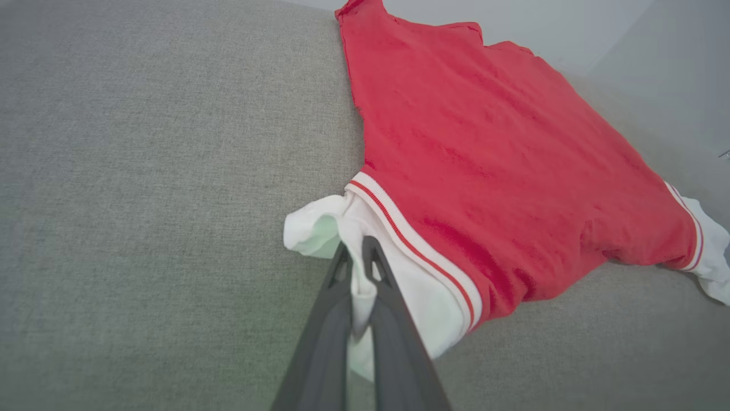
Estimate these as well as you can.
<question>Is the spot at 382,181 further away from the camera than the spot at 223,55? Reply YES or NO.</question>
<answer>NO.</answer>
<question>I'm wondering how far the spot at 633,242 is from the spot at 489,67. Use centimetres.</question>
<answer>22.4 cm.</answer>
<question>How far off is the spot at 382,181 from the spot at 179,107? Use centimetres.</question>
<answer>16.2 cm.</answer>
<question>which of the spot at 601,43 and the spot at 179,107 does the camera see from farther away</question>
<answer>The spot at 601,43.</answer>
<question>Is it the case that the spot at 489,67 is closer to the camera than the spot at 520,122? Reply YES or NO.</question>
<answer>NO.</answer>
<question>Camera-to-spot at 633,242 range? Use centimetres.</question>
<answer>21.0 cm.</answer>
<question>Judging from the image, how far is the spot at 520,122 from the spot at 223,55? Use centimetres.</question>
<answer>28.5 cm.</answer>
